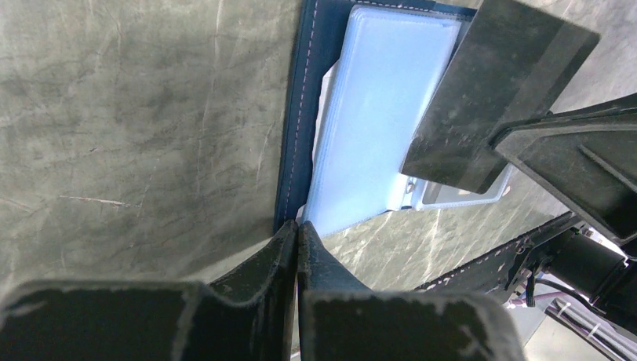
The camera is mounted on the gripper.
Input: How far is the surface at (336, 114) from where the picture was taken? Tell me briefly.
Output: The camera is 123 millimeters from the surface at (336, 114).
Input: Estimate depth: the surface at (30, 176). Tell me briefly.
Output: Roughly 88 millimeters.
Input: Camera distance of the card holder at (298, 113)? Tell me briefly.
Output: Around 122 millimeters.
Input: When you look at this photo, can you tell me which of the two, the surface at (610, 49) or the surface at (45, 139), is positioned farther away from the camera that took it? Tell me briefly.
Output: The surface at (610, 49), by depth.
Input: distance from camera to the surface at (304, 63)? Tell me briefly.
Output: That's 114 millimeters.
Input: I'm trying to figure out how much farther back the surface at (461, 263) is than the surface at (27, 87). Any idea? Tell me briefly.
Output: My estimate is 219 millimeters.
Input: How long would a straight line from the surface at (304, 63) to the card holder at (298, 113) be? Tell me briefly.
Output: It comes to 18 millimeters.
